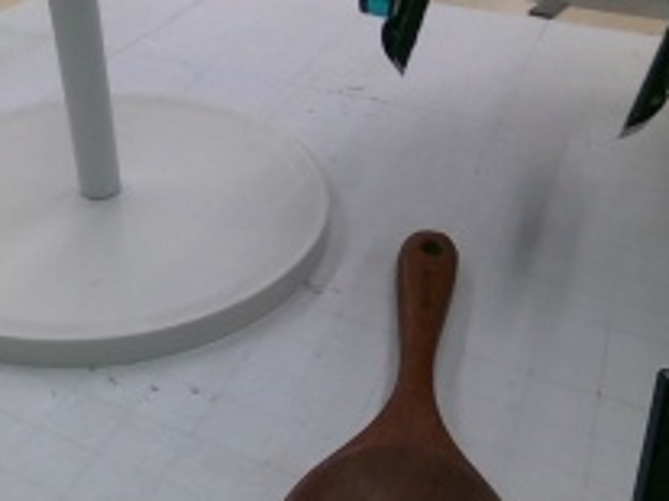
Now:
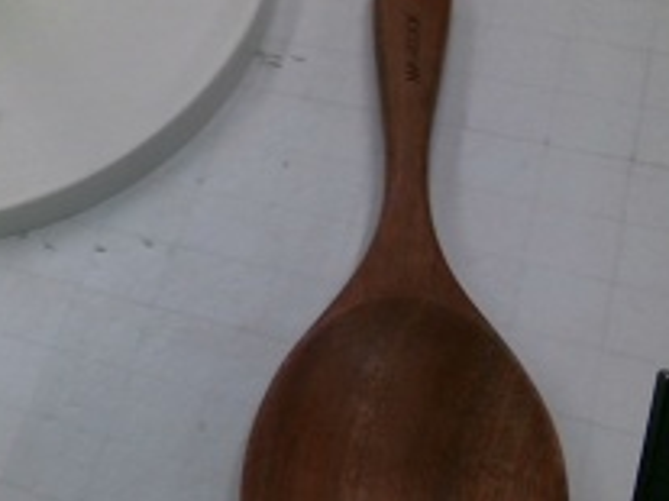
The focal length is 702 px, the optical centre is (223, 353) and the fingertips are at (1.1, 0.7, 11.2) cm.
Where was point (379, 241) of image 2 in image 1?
[390, 407]
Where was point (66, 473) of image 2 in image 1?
out of view
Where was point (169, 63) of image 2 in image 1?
[237, 271]
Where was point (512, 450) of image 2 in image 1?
out of view
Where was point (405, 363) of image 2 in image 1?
out of view
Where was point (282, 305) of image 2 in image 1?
[302, 451]
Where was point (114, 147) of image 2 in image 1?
[184, 315]
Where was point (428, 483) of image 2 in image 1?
out of view
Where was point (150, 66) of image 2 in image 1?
[222, 270]
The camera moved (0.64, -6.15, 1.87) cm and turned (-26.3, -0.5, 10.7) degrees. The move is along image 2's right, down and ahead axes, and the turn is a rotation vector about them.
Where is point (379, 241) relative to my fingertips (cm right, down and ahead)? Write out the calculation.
Match in image 1: (390, 407)
Lens distortion: small
Without the rotation = (390, 407) rotated by (26.3, 0.5, -10.7) degrees = (387, 35)
Shift in y = 35 − 241 = -206 px
Pixels from centre = 35 − 353 = -318 px
Depth = (focal length × move down − pixels from centre × move ahead) ÷ shift = (702 × (-6.15) − (-318) × 1.87) ÷ (-206) = (-4317.3 − (-594.66)) ÷ (-206) = -3722.64 ÷ (-206) = 18.1 cm
Right of the camera = (x − centre x) × depth ÷ focal length = (379 − 223) × 18.1 ÷ 702 = 4.0 cm
Down from the camera = (y − centre y) × depth ÷ focal length = (241 − 353) × 18.1 ÷ 702 = -2.9 cm
From the fingertips = (right, down, depth) − fingertips = (4.0, -2.9, 18.1) − (1.1, 0.7, 11.2) = (2.9, -3.6, 6.9) cm
Between the fingers? no
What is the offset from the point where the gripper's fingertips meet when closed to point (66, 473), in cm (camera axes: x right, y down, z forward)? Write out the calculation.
Match in image 1: out of view, so can't triangulate
Depth by eye ≈ 18.3 cm
Right of the camera = (x − centre x) × depth ÷ focal length = (66 − 223) × 18.3 ÷ 702 = -4.1 cm
Down from the camera = (y − centre y) × depth ÷ focal length = (473 − 353) × 18.3 ÷ 702 = 3.1 cm
From the fingertips = (right, down, depth) − fingertips = (-4.1, 3.1, 18.3) − (1.1, 0.7, 11.2) = (-5.2, 2.4, 7.1) cm
Between the fingers? no
